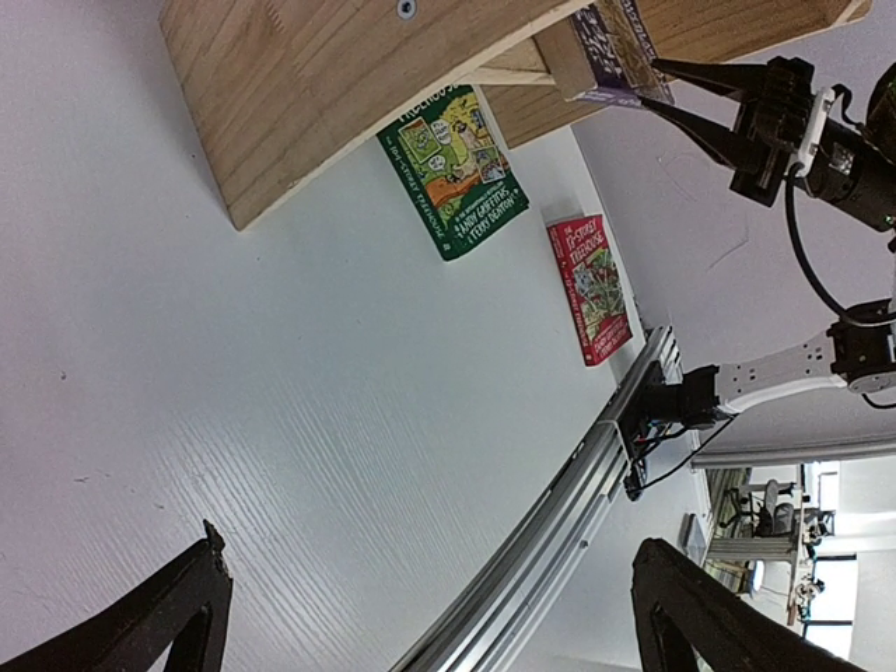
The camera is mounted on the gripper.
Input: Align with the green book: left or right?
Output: Right
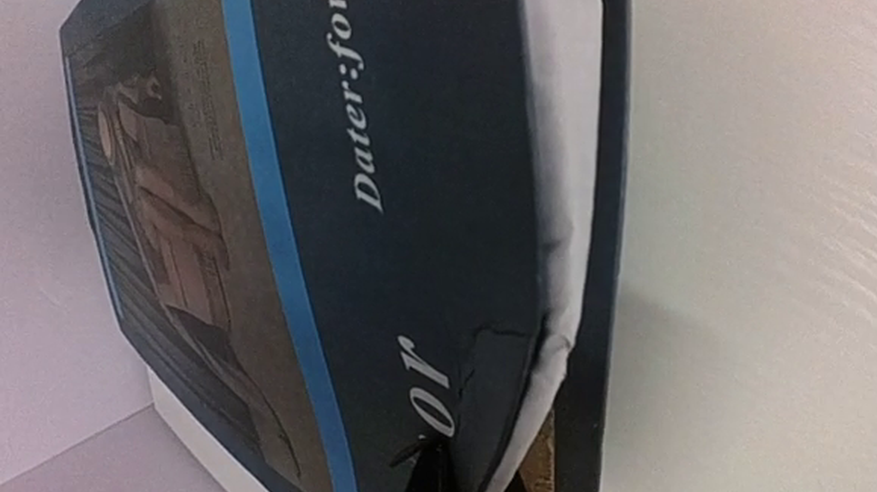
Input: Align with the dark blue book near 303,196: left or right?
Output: Left
